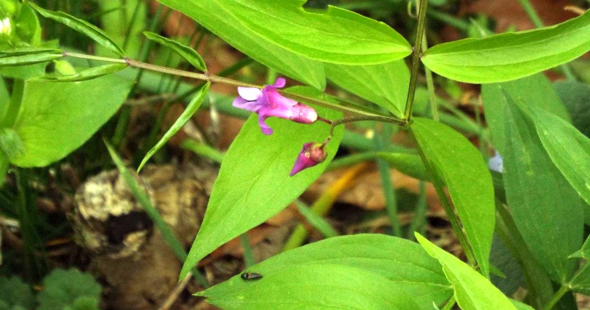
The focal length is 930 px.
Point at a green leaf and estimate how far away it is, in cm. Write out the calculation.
Pixel: (348, 255)
Endpoints: (196, 294), (439, 266)
Size in the image = √((439 − 196)² + (294 − 266)²) = 245 px
Actual size ≈ 4.9 cm
Depth = focal length × actual size ÷ size in the image = 930 × 4.9 ÷ 245 = 18.6 cm
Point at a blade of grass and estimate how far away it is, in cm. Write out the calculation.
Pixel: (152, 212)
Endpoints: (104, 139), (205, 287)
Size in the image = √((205 − 104)² + (287 − 139)²) = 179 px
Actual size ≈ 4.8 cm
Depth = focal length × actual size ÷ size in the image = 930 × 4.8 ÷ 179 = 24.9 cm
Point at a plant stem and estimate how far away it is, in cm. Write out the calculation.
Pixel: (233, 82)
Endpoints: (65, 51), (405, 122)
Size in the image = √((405 − 65)² + (122 − 51)²) = 347 px
Actual size ≈ 6.8 cm
Depth = focal length × actual size ÷ size in the image = 930 × 6.8 ÷ 347 = 18.2 cm
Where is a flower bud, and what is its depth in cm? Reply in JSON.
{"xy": [309, 157], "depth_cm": 18.2}
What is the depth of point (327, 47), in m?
0.17
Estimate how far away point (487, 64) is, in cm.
17.5
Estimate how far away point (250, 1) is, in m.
0.17
